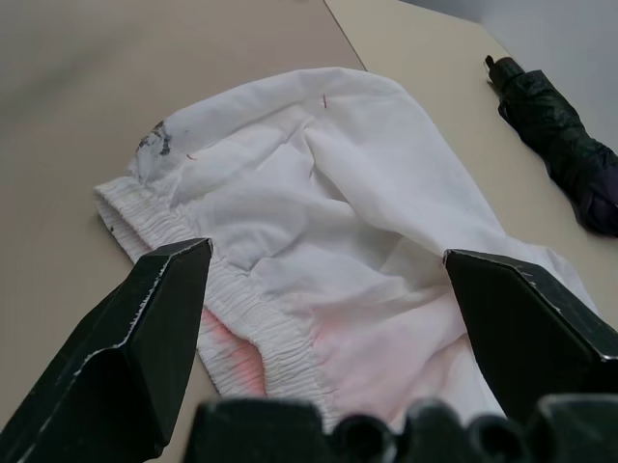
- the point at <319, 296> camera range: 19 centimeters.
- camera range to the point at <193, 176>: 21 centimeters.
- depth separation the point at <196, 226> to the point at <372, 127>: 10 centimeters.
- the point at <219, 268> depth from viewpoint: 19 centimeters.
- estimated depth of the point at <148, 170>: 21 centimeters.
- camera-to-point at <261, 306> distance: 19 centimeters.
